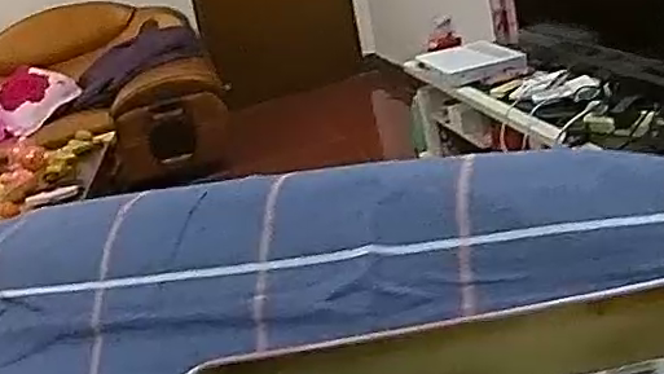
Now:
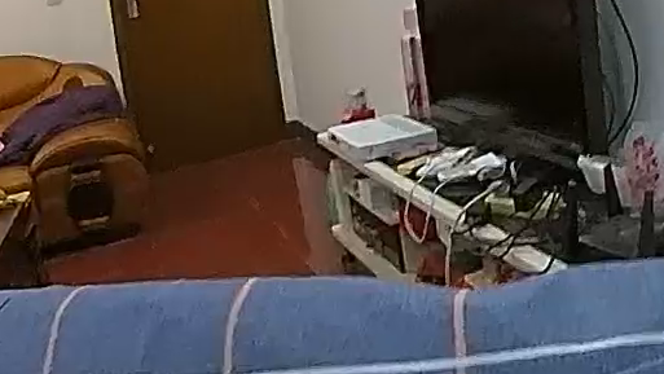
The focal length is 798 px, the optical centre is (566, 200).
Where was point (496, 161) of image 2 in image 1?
[590, 82]
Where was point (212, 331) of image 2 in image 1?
[443, 200]
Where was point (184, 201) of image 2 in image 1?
[264, 136]
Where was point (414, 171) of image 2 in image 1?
[507, 94]
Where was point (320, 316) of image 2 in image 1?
[549, 181]
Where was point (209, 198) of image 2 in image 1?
[289, 133]
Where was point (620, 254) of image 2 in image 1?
out of view
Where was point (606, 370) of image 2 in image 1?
out of view
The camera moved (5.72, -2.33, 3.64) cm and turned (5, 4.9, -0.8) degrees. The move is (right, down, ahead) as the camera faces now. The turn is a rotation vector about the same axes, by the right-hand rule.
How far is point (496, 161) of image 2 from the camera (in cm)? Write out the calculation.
In image 1: (590, 82)
Lens distortion: small
Without the rotation = (590, 82) rotated by (-5, -4.9, 0.8) degrees = (523, 152)
Shift in x = 523 − 496 = 27 px
Pixels from centre = 523 − 566 = -43 px
Depth = (focal length × move right − pixels from centre × move ahead) / shift = (798 × 5.72 − (-43) × 3.64) / 27 = (4564.56 − (-156.52)) / 27 = 4721.08 / 27 = 174.9 cm
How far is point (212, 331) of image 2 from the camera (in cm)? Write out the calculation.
In image 1: (443, 200)
Lens distortion: too large to triangulate
Estimated depth ≈ 28.1 cm
